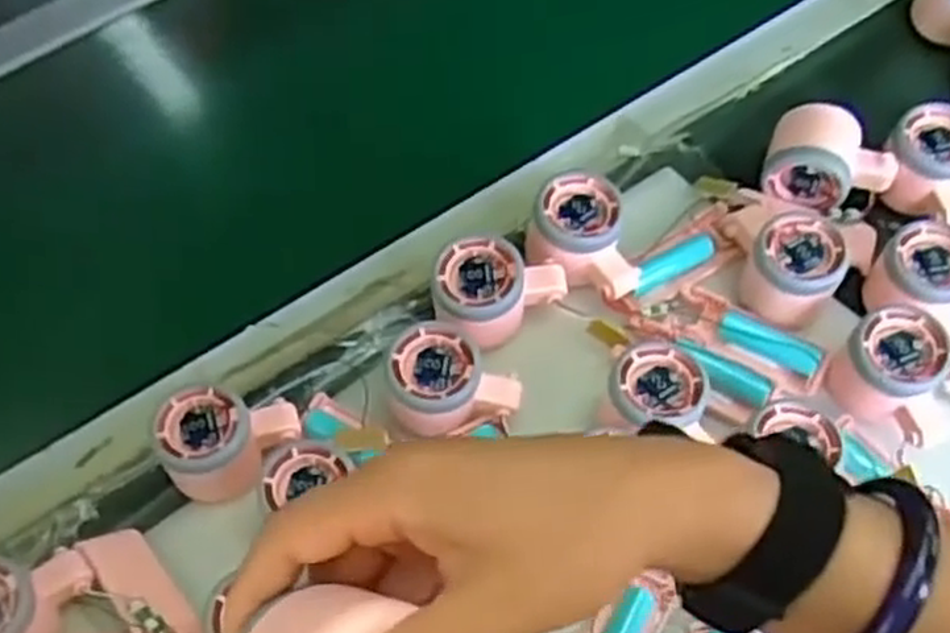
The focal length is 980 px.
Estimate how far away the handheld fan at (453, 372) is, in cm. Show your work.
Edge pixels: (385, 386), (522, 386)
Real size ~ 8.5 cm
Size in the image = 522 - 385 = 137 px
Depth = focal length * real size / size in the image = 980 * 8.5 / 137 = 60.8 cm
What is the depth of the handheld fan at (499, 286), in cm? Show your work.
Edge pixels: (431, 293), (567, 293)
Real size ~ 8.8 cm
Size in the image = 567 - 431 = 136 px
Depth = focal length * real size / size in the image = 980 * 8.8 / 136 = 63.4 cm
